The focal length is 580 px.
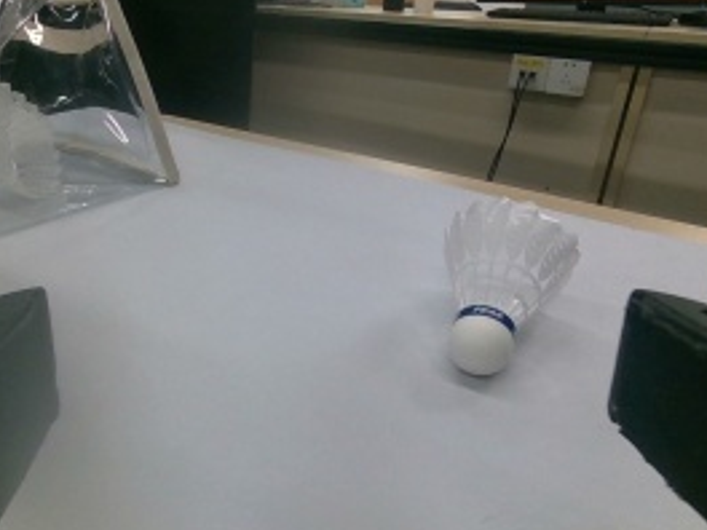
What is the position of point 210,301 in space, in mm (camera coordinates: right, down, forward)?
(-73, 18, 290)

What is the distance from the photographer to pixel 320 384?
23.7cm

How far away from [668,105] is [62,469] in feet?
4.38

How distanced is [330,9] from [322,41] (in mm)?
89

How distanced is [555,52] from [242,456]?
129.5 centimetres

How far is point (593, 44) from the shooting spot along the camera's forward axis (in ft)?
4.12

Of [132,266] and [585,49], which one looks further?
[585,49]

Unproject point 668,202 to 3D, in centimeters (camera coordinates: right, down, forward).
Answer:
(64.7, -13.1, 129.9)

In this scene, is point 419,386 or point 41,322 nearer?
point 41,322

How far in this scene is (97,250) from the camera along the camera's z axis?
33.3 centimetres

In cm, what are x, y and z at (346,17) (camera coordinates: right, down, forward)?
(-2.1, -62.0, 146.6)

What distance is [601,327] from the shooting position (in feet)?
0.99

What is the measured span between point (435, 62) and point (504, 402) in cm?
130.1

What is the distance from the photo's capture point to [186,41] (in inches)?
43.93

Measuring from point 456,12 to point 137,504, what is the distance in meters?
1.53

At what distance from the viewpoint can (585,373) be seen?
26.2 centimetres

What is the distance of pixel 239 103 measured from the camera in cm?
122.8

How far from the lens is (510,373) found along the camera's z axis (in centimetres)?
25.7

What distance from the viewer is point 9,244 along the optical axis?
0.33 m

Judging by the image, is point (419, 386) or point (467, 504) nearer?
point (467, 504)

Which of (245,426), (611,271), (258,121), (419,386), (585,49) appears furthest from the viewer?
(258,121)

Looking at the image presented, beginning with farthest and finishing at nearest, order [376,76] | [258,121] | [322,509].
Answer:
[258,121] → [376,76] → [322,509]

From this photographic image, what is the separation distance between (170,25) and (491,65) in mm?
713
